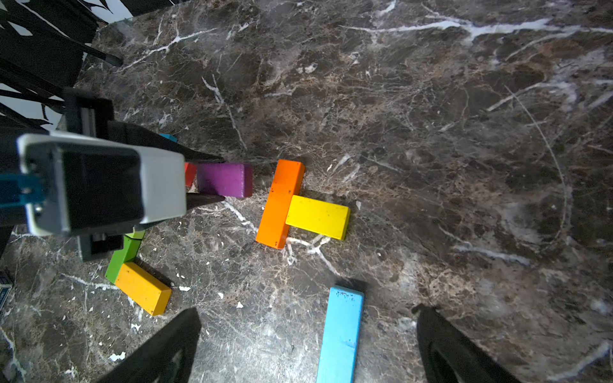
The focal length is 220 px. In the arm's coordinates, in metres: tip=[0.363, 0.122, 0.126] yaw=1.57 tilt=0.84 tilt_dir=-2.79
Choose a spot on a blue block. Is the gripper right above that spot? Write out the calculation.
Blue block: at (342, 331)
Going straight down, the gripper lands at: (346, 296)
Gap right in the picture ≈ -0.006 m
Gap up in the picture ≈ -0.026 m
Picture right, in the arm's axes = (cos(yaw), sin(yaw)) = (cos(1.57), sin(1.57)) = (0.001, 1.000)
Picture up, in the arm's axes = (-sin(yaw), cos(yaw)) = (-1.000, 0.001)
Move = gap right × picture right + gap up × picture up = -0.006 × (0.001, 1.000) + (-0.026) × (-1.000, 0.001) = (0.026, -0.006) m
New position = tip + move = (0.363, 0.122) + (0.026, -0.006) = (0.389, 0.116) m
Distance to move = √(0.026² + (-0.006)²) = 0.027 m
Lined up (within 0.02 m)? 0.027 ≥ 0.02, so no
